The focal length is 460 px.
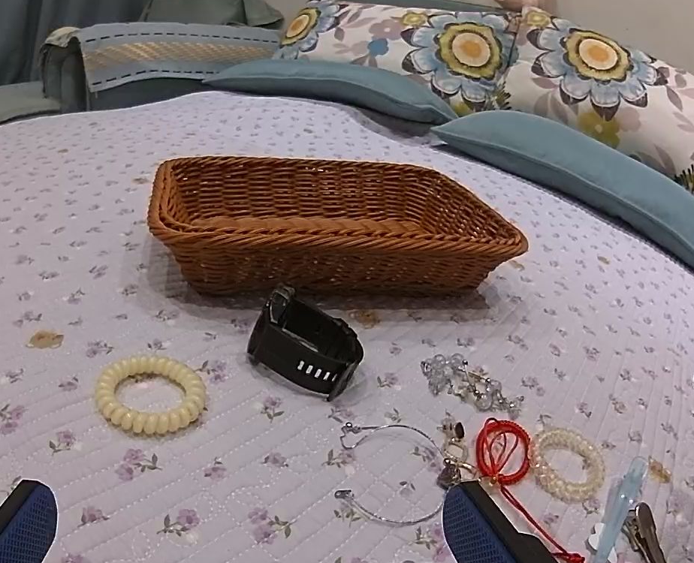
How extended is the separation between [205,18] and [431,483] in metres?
2.039

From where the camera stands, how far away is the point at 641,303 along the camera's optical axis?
20.25 inches

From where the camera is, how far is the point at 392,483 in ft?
0.649

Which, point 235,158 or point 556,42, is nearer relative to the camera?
point 235,158

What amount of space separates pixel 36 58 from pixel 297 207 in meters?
2.126

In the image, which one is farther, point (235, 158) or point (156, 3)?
point (156, 3)

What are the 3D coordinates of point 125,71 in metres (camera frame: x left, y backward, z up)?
(0.534, -1.012, 0.566)

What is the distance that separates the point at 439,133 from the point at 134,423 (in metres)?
0.830

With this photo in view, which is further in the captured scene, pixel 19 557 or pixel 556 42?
pixel 556 42

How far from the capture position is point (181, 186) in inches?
15.91

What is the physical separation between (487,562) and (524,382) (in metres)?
0.230

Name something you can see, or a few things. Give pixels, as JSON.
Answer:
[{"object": "clear coil tie", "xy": [568, 463]}, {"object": "cream coil hair tie", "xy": [151, 394]}, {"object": "red cord", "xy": [506, 451]}, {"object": "wire hoop", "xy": [394, 475]}, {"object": "empty brown wicker basket", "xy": [330, 227]}, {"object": "black watch", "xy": [307, 345]}]

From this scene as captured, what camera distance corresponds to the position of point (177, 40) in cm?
112.2

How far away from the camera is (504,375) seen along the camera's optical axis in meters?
0.298

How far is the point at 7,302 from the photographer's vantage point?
0.250m

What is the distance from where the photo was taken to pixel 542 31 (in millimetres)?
958

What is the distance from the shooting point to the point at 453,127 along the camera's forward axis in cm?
87.7

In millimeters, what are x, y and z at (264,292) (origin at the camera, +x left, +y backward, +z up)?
(60, -333, -8)
